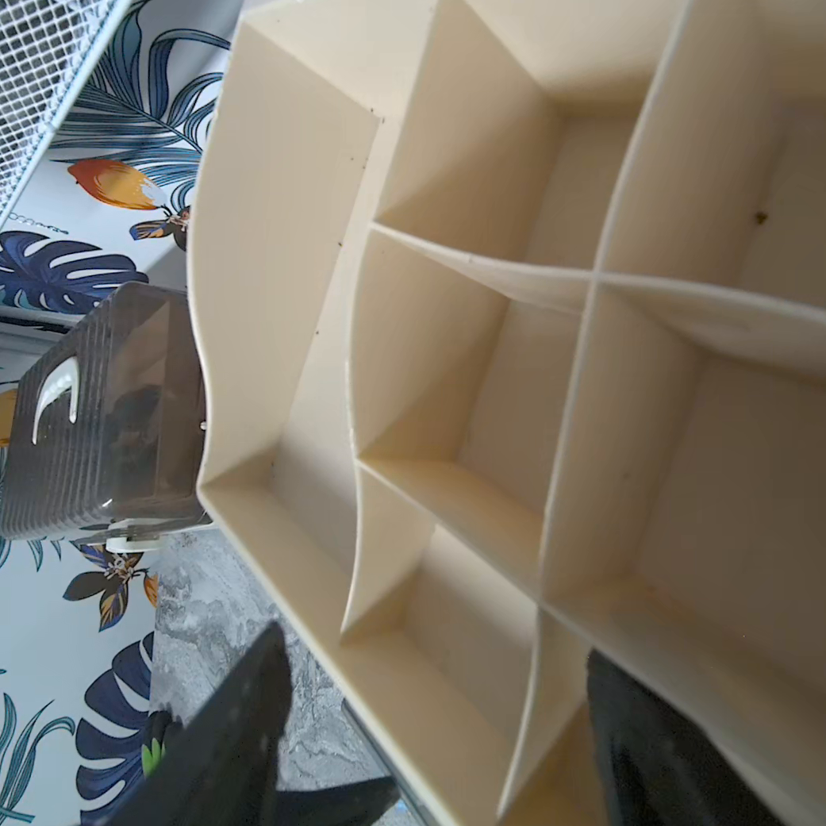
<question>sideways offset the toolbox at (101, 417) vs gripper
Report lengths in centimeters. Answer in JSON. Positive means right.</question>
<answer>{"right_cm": -26.7}</answer>
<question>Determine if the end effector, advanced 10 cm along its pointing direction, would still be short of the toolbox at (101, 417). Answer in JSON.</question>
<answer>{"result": true}</answer>
